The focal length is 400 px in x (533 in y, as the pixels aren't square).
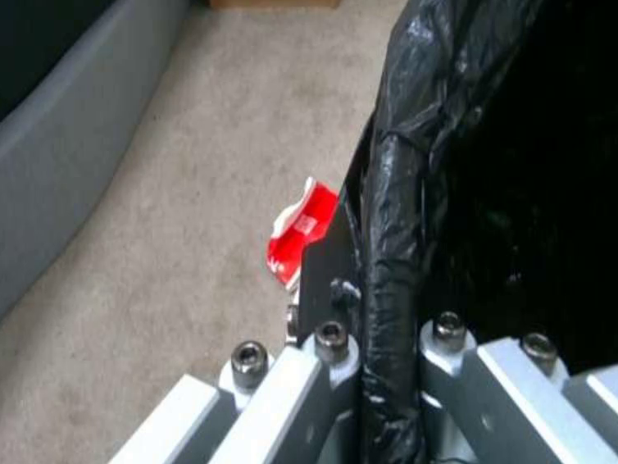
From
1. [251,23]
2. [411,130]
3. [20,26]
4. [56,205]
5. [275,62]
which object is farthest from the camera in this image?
[251,23]

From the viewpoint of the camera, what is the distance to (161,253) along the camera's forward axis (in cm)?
68.3

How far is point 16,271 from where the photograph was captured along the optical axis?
65.0 cm

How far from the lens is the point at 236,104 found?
0.914m

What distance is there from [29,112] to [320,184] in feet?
1.533

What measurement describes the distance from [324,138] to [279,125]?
108mm

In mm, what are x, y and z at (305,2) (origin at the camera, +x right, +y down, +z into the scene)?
(-9, -490, 1146)

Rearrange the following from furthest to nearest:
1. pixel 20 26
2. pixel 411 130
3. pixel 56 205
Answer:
pixel 56 205, pixel 20 26, pixel 411 130

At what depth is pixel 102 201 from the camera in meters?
0.782

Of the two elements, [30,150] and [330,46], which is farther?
[330,46]

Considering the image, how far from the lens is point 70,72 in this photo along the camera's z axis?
68.7 cm

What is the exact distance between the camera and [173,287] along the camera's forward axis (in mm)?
640

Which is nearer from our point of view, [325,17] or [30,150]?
[30,150]

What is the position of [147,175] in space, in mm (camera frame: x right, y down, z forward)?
(-328, -86, 812)

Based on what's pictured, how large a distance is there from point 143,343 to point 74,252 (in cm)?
23.9

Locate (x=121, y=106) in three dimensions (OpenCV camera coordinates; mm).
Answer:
(-390, -195, 833)

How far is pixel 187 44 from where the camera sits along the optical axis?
3.649 ft

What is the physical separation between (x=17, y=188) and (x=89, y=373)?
250mm

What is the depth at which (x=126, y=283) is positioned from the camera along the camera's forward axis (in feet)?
2.159

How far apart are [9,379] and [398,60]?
0.686 m

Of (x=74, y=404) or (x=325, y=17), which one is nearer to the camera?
(x=74, y=404)

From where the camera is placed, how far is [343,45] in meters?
0.999

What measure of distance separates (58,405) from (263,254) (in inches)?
13.03
